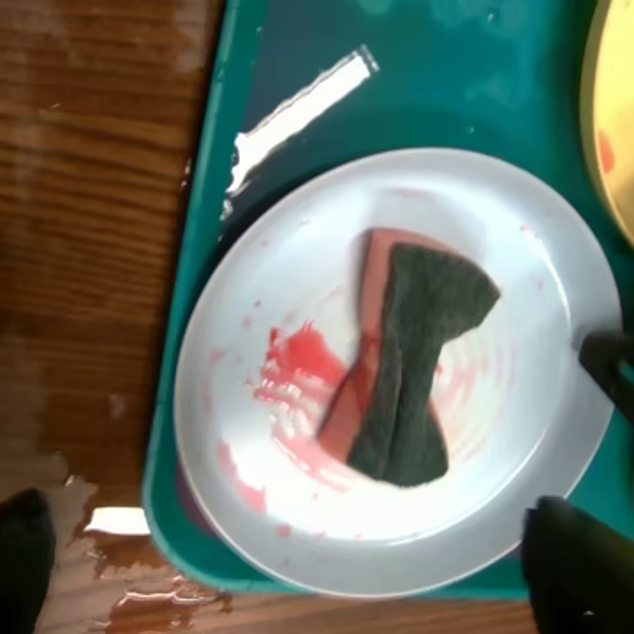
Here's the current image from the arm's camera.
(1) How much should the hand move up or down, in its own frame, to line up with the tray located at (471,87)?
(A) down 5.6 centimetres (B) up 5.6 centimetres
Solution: (B)
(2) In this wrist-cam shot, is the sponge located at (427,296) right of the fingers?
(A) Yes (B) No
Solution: (A)
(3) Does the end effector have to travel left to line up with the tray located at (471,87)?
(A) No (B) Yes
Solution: (A)
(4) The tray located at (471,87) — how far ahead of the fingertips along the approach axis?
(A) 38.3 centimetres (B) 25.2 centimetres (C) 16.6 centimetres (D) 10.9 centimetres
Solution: (C)
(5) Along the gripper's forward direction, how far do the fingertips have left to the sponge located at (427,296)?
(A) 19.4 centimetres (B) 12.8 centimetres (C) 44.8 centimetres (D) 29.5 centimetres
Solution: (B)
